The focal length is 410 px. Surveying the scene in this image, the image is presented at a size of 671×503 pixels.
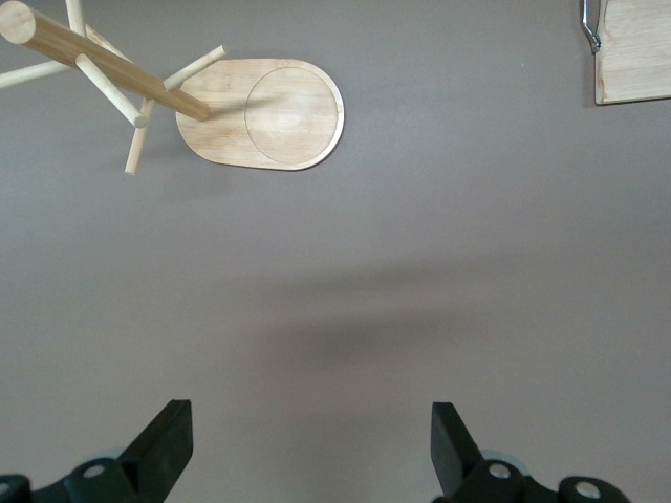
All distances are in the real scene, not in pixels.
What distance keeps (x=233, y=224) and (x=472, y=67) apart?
367 millimetres

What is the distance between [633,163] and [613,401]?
324mm

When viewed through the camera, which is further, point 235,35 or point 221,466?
point 221,466

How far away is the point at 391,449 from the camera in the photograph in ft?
1.946

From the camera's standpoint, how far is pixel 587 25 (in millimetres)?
480

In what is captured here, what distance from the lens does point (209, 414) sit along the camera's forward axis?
1.973 ft

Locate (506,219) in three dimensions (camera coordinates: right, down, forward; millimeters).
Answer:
(220, -48, 529)

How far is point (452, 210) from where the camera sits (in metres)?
0.532

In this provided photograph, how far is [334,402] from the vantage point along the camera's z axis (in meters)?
0.586

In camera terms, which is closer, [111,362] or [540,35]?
[540,35]

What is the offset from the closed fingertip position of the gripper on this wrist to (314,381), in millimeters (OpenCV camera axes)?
(-25, 119, 419)

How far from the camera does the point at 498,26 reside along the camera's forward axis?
49.2cm

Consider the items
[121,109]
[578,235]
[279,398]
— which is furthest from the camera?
[279,398]

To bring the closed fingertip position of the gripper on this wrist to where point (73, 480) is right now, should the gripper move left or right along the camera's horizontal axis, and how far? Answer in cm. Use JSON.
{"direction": "left", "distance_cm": 5.6}

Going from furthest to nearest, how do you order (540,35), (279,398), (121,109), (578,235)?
(279,398)
(578,235)
(540,35)
(121,109)

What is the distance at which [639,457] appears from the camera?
572 mm

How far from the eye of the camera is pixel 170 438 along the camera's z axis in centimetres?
13.0

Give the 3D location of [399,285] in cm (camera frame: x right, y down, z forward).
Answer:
(8.3, 4.0, 55.2)

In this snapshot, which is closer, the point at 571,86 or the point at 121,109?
the point at 121,109

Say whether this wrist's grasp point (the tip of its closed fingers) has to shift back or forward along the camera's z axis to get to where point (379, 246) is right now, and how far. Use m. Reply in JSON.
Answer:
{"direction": "forward", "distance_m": 0.381}

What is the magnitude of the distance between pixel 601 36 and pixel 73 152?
68.5cm

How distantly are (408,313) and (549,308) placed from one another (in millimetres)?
190

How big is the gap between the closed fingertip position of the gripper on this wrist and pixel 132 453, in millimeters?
69

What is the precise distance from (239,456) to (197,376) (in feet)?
0.457

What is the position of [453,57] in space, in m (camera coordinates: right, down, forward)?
(0.142, -0.247, 0.501)

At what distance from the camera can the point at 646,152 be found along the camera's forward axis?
50.6 centimetres

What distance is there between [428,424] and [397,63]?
1.622ft
